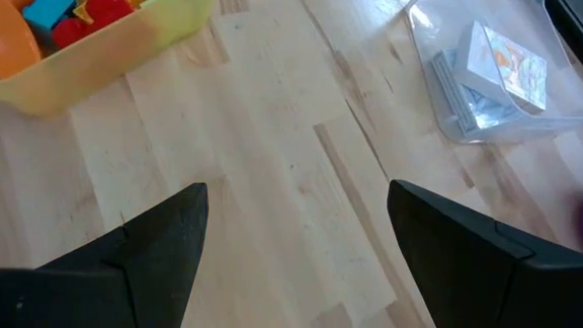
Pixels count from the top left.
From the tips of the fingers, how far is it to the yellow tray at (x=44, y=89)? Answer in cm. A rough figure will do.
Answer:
About 18 cm
